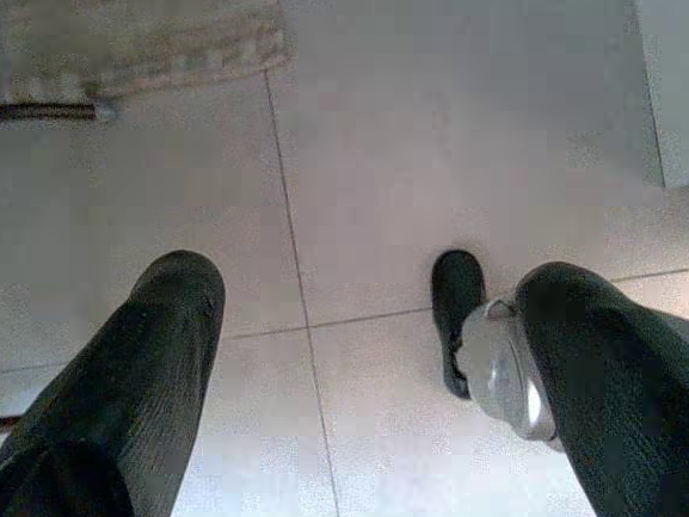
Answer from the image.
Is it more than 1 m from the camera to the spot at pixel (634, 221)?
No
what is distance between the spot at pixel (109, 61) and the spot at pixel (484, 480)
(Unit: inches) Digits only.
29.3
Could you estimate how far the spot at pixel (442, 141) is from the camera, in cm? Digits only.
62.2
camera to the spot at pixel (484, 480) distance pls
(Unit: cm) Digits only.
64.0
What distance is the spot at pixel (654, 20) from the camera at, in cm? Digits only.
57.4
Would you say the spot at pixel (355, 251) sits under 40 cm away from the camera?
No
